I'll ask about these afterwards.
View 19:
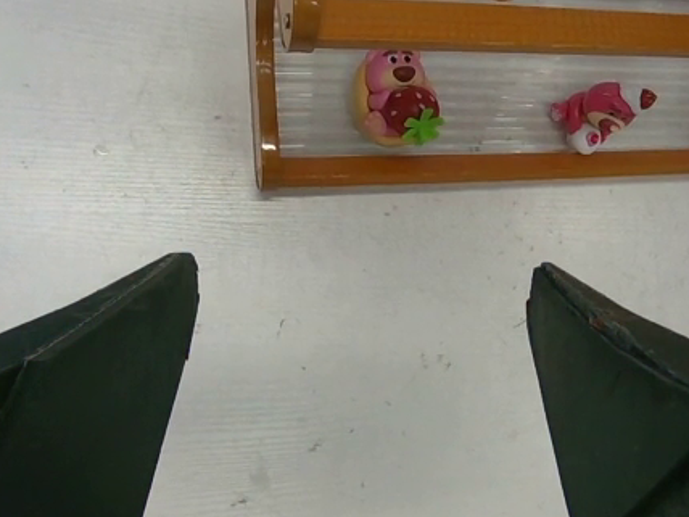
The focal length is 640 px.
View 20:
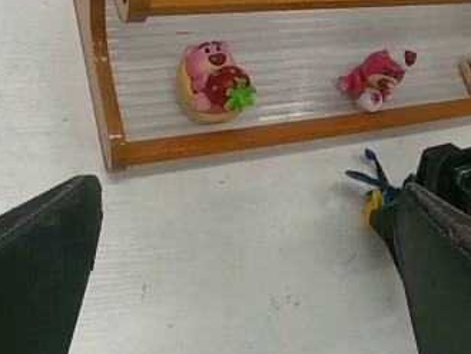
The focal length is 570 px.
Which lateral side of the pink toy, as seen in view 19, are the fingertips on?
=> left
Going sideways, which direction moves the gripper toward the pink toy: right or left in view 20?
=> right
